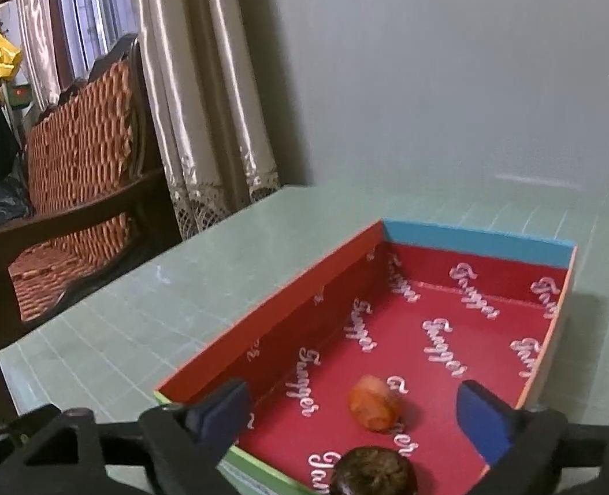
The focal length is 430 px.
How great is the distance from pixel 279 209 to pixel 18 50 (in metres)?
2.11

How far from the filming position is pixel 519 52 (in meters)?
0.44

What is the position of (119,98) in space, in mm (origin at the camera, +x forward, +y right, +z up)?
(877, -424, 342)

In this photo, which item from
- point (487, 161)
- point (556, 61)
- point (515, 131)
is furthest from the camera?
point (487, 161)

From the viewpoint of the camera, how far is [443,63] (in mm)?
521

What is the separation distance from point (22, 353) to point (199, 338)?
239mm

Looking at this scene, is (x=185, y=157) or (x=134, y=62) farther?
(x=134, y=62)

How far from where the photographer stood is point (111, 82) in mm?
915

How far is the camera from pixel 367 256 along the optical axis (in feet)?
1.16

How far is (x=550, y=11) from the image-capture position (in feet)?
1.28

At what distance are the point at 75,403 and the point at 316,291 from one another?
22.1 centimetres

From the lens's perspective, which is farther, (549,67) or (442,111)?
(442,111)

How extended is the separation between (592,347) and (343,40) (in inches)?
22.09

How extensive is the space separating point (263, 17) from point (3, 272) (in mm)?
653

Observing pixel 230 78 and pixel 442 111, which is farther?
pixel 230 78

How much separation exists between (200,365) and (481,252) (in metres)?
0.22

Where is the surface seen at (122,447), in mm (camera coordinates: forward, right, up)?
(80, -41, -42)

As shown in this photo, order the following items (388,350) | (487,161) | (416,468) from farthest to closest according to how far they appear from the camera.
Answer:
(487,161)
(388,350)
(416,468)

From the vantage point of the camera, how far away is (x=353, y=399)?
0.22 meters

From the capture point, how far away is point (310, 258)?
0.46m

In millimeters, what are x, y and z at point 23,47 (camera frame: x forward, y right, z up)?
(1693, -1470, 1053)

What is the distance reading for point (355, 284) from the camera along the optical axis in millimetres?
342

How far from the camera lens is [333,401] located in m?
0.26
